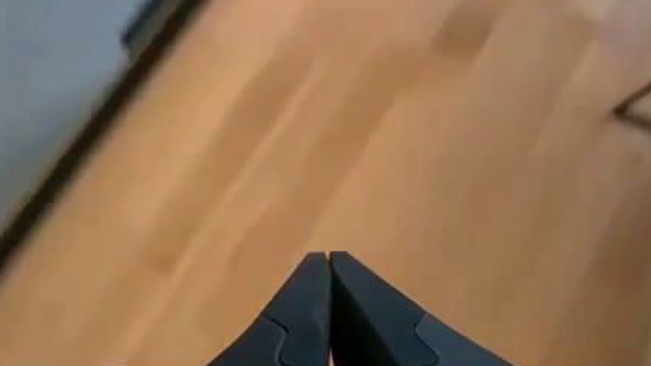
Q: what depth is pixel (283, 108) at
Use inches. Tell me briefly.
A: Its depth is about 20.7 in.
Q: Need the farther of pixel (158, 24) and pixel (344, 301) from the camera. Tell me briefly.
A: Pixel (158, 24), it's more distant.
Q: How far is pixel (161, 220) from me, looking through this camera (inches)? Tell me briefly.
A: About 19.2 in from the camera.
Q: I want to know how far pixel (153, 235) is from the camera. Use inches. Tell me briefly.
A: Maybe 19.1 in.
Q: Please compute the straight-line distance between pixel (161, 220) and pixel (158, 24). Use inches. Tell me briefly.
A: Approximately 8.8 in.
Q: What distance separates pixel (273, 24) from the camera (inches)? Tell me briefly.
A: Looks like 21.7 in.
